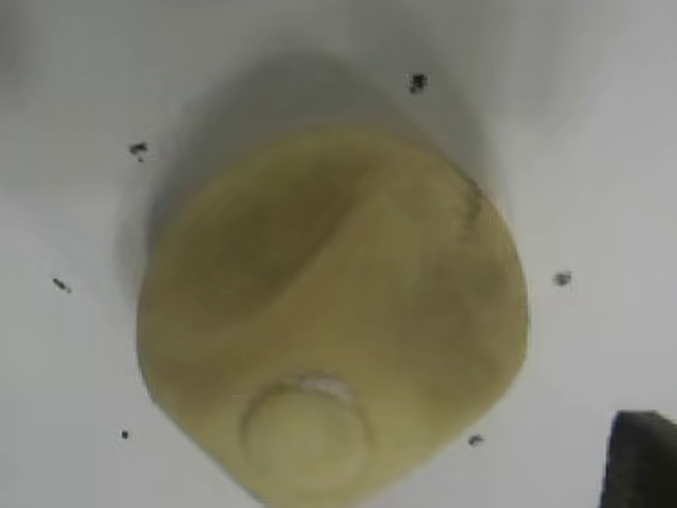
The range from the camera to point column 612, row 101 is 15.8 centimetres.
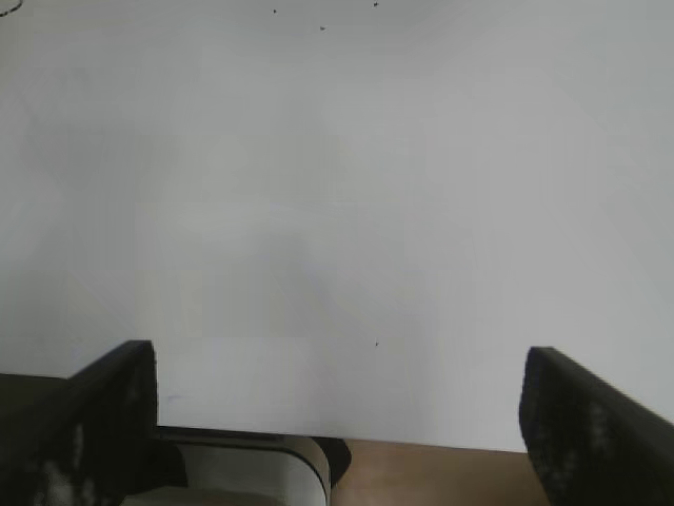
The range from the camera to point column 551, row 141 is 32.9 centimetres.
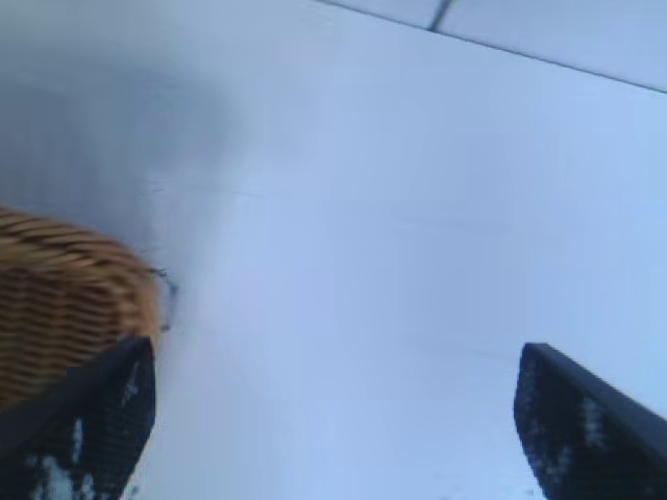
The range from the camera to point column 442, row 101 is 30.3 centimetres.
